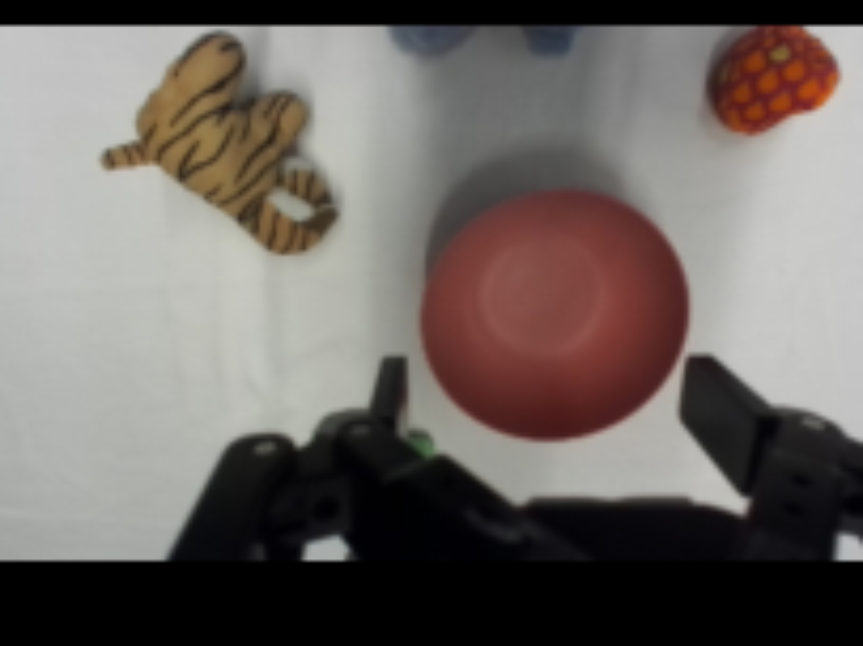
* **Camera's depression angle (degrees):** 70
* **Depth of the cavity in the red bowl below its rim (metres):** 0.049
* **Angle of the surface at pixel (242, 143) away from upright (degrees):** 50
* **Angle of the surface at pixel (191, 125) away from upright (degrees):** 75
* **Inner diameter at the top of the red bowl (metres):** 0.165
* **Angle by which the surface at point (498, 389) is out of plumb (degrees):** 37
